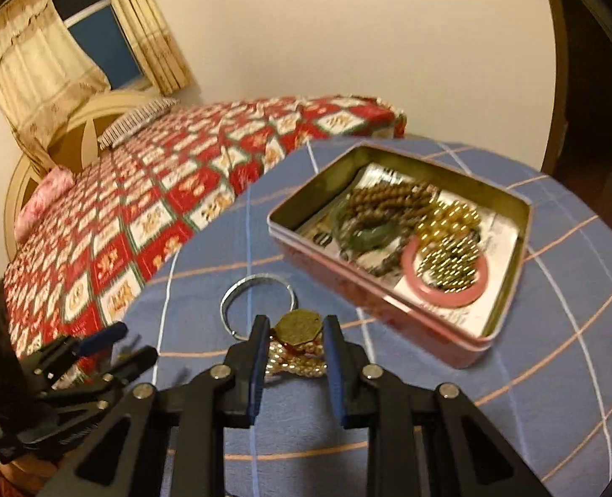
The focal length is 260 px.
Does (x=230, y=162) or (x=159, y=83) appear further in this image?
(x=159, y=83)

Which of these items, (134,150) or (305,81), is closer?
(134,150)

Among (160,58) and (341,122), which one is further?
(160,58)

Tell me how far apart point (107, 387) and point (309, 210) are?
0.236 meters

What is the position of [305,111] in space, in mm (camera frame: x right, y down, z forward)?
(3, -293, 497)

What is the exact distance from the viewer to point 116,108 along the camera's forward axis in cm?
133.1

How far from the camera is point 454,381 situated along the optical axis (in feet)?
0.445

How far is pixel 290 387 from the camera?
0.163m

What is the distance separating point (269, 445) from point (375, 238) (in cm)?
18.3

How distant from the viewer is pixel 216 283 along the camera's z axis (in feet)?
0.785

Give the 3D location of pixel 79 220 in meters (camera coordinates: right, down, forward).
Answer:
(-0.697, -0.096, 0.566)

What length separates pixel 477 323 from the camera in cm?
15.3

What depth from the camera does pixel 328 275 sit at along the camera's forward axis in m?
0.193

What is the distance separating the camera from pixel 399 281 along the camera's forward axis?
0.197 meters

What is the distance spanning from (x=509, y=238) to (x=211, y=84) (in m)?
2.475

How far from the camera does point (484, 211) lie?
8.17 inches

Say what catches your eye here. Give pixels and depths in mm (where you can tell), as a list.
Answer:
- pink bangle (447, 291)
- pink tin (388, 308): 158 mm
- silver bangle (257, 285)
- green bangle (359, 236)
- pearl necklace (300, 360)

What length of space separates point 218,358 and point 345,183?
0.224 meters
